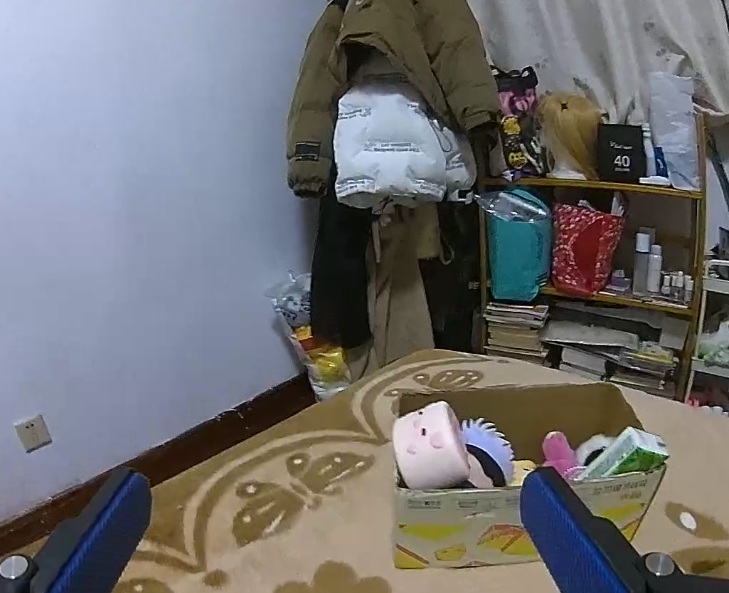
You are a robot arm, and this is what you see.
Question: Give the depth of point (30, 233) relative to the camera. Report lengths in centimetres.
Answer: 85 centimetres

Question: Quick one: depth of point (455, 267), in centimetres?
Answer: 145 centimetres

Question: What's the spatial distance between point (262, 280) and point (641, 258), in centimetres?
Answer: 120 centimetres

